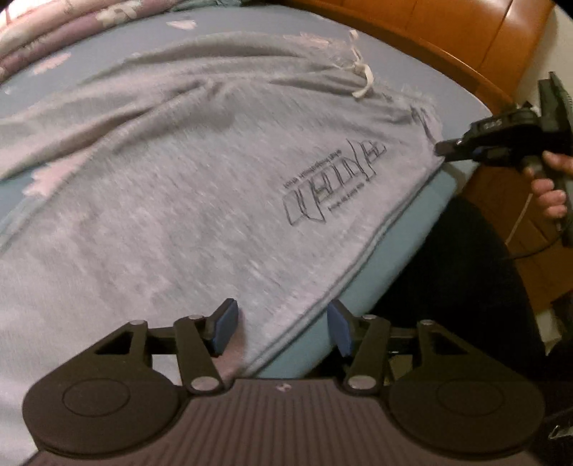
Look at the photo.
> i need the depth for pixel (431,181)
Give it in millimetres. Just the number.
268
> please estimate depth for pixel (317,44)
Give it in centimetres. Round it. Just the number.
47
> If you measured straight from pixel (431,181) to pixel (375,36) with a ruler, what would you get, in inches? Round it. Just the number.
28
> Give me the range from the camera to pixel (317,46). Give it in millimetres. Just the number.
466
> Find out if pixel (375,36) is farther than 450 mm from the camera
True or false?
true
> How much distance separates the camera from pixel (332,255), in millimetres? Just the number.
192
